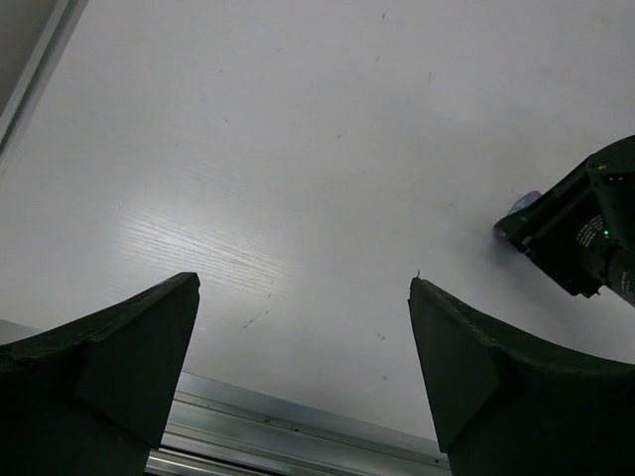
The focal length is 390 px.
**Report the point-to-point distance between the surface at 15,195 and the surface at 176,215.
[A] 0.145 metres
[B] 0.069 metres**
[A]

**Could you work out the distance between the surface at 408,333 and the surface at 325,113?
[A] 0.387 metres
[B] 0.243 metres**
[B]

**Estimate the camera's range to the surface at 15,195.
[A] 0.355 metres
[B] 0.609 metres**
[A]

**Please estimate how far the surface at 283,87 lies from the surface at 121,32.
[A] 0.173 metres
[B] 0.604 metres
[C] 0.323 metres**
[A]

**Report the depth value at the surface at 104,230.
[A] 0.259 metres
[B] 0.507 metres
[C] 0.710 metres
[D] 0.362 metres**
[D]

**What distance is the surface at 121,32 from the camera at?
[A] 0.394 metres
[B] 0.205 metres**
[A]

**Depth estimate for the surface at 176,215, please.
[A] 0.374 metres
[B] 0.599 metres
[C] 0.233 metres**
[A]

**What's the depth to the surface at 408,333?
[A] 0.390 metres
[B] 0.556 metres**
[A]

